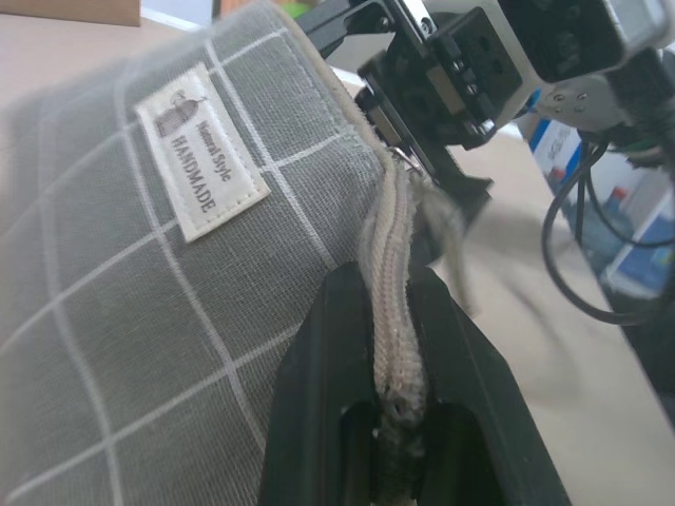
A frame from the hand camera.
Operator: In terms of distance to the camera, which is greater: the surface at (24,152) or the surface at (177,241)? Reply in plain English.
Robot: It's the surface at (24,152).
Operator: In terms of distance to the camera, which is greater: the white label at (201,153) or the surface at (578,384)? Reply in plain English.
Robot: It's the surface at (578,384).
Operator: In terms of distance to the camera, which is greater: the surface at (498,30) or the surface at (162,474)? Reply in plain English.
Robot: It's the surface at (498,30).
